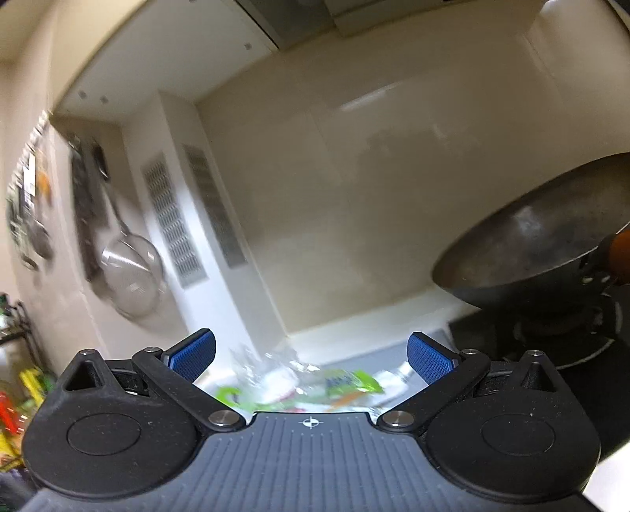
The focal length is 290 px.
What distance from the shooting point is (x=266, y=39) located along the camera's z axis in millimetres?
529

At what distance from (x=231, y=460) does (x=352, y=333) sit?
24.10 inches

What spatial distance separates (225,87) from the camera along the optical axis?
0.639 metres

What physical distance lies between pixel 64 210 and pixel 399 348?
68.0cm

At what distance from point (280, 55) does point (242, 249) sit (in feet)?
1.589

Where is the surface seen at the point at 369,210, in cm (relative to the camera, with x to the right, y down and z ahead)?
(11.2, -10.9, 59.2)

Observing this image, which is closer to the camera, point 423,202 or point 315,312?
point 423,202

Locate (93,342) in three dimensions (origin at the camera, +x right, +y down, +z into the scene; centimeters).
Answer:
(-41.4, 14.9, 42.1)

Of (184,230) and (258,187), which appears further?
(258,187)

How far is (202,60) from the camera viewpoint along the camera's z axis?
20.25 inches

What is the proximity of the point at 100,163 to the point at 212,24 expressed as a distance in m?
0.374

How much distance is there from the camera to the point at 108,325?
1.442 ft

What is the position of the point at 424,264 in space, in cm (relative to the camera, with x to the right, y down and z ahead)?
(22.3, 0.2, 57.5)

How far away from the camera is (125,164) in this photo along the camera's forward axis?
57.0cm

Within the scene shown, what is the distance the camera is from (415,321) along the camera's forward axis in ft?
1.889

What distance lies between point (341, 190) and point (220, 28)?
440mm

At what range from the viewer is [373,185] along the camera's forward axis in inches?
22.82

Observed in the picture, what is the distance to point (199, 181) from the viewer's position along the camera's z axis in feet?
1.968

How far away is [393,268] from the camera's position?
59.8 cm

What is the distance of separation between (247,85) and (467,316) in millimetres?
719
